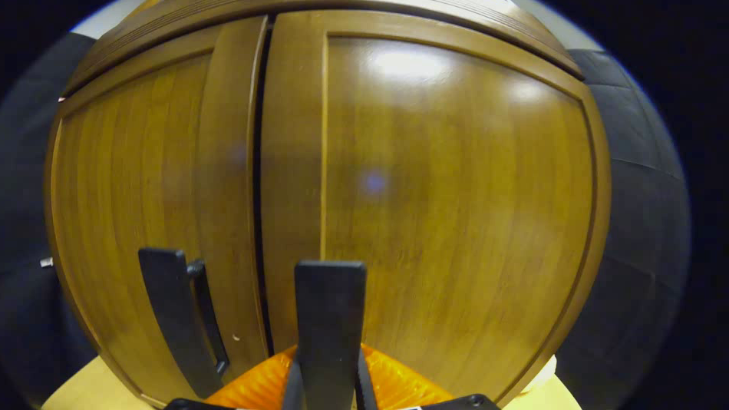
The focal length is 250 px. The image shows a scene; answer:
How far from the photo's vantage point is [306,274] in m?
0.09

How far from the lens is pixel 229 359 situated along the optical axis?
130 millimetres

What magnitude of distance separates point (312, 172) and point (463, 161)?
0.262 feet

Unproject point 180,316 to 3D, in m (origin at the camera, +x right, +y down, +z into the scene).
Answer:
(-0.091, 0.061, 0.085)

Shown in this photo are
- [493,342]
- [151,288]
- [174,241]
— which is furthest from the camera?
[493,342]

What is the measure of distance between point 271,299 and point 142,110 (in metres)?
0.17

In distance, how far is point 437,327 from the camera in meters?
0.14

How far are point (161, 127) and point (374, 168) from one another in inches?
5.24

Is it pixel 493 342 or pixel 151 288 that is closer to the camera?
pixel 151 288

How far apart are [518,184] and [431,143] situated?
0.206 feet

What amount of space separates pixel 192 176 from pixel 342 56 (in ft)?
0.37

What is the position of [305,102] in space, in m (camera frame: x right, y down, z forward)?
(-0.027, -0.060, 0.113)

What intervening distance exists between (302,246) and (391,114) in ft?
0.30

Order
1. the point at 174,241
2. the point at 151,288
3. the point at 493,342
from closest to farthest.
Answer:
the point at 151,288 → the point at 174,241 → the point at 493,342

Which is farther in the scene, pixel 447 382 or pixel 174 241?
pixel 447 382

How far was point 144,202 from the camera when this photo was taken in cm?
11.0

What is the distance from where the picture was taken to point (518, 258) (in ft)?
0.45

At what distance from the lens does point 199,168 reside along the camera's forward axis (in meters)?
0.11

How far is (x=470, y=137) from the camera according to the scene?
0.12 metres

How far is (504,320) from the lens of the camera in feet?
0.47

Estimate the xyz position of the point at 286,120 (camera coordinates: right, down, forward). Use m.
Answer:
(-0.037, -0.049, 0.114)

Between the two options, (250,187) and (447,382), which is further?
(447,382)

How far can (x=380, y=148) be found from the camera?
0.12 meters
